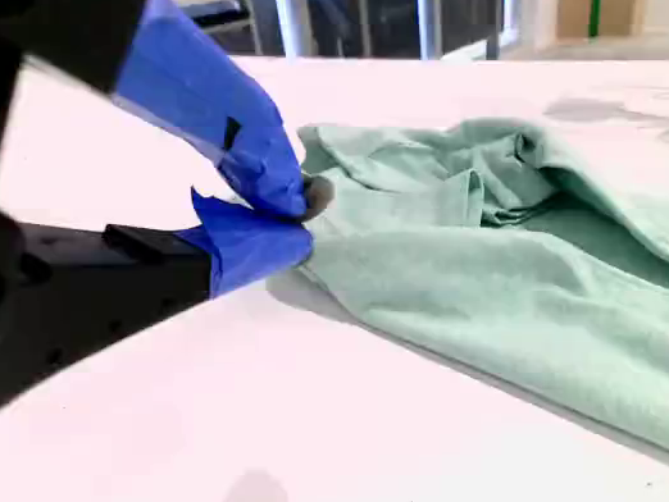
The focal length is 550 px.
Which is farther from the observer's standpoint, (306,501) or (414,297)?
(414,297)

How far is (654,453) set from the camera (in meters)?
0.134

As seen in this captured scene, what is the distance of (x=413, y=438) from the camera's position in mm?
147

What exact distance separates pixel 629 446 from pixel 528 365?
0.032 metres

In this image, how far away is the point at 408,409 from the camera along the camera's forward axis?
157mm

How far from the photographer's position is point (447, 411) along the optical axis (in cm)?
15.4

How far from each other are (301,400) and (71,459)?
0.205 feet

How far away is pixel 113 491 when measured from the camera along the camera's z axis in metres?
0.146

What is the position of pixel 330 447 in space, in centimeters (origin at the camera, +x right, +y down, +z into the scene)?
(-0.1, 5.7, 14.8)

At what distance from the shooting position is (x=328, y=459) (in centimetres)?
14.5

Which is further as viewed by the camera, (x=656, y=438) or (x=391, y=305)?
(x=391, y=305)

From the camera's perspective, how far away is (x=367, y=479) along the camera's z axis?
0.138 metres

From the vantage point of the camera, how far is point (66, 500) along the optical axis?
145mm

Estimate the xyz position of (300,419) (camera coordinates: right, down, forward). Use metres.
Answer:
(-0.009, 0.052, 0.159)

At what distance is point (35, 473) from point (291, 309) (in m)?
0.092

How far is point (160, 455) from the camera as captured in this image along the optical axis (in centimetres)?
15.4

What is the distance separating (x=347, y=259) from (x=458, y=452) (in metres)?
0.086

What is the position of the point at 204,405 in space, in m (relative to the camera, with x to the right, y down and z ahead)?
(-0.038, 0.050, 0.169)

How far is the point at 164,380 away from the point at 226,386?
21 mm
